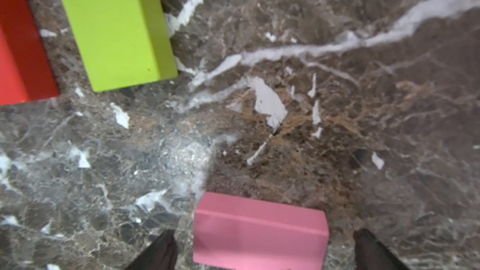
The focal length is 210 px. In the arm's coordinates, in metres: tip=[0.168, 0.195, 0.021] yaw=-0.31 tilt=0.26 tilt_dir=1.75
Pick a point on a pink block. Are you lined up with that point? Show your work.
Pink block: pixel (257, 237)
Going straight down, the gripper lands at: (265, 242)
Offset right in the image ≈ -0.003 m
Offset up in the image ≈ 0.005 m
Image right, in the arm's axes = (cos(yaw), sin(yaw)) = (cos(-0.31), sin(-0.31)) = (0.952, -0.305)
Image up, in the arm's axes = (-sin(yaw), cos(yaw)) = (0.305, 0.952)
Move = offset right × image right + offset up × image up = -0.003 × (0.952, -0.305) + 0.005 × (0.305, 0.952) = (-0.001, 0.006) m
Goal = tip + move = (0.168, 0.195) + (-0.001, 0.006) = (0.167, 0.201) m
Length of the move = √((-0.001)² + 0.006²) = 0.006 m
Lined up (within 0.02 m)? 0.006 < 0.02, so yes
